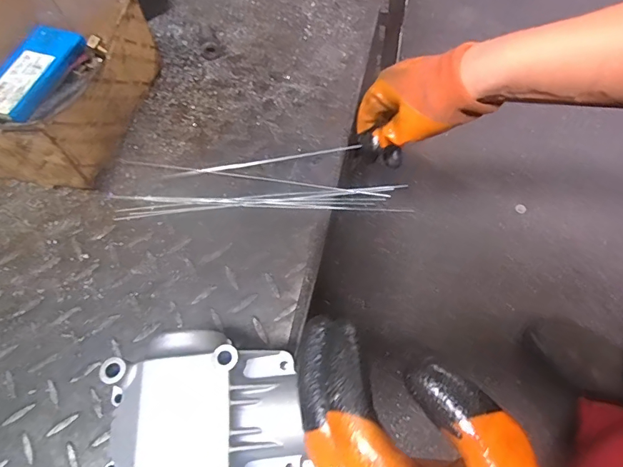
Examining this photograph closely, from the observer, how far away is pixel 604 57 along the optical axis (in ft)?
1.02

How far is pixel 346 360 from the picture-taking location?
210 millimetres

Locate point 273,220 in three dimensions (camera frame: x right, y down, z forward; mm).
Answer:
(-39, -14, 451)

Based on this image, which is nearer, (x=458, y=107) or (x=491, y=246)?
(x=458, y=107)

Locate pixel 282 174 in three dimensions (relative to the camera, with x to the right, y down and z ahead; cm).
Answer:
(-3.1, -6.4, 47.4)

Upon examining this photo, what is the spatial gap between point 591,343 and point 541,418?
130mm

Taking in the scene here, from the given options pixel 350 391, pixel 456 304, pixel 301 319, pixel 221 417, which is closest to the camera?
pixel 350 391

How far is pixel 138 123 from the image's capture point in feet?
1.70

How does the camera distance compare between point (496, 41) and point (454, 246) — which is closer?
point (496, 41)

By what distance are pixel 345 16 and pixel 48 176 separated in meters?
0.41

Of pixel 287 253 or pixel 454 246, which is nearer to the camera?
pixel 287 253

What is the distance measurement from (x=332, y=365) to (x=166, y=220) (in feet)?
1.01

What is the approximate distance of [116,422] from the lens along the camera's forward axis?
12.37 inches

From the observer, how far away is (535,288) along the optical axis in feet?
2.17

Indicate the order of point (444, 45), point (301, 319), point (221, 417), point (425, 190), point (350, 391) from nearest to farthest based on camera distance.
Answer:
point (350, 391) < point (221, 417) < point (301, 319) < point (425, 190) < point (444, 45)

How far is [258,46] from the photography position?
56.8 cm

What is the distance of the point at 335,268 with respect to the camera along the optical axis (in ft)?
2.24

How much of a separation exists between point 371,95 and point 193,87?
0.787ft

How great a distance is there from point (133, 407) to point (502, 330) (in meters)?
0.51

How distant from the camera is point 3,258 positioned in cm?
45.2

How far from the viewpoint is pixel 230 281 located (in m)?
0.43

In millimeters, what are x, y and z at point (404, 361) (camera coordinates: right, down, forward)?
(134, 186, 623)

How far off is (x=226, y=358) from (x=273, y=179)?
21.4 cm
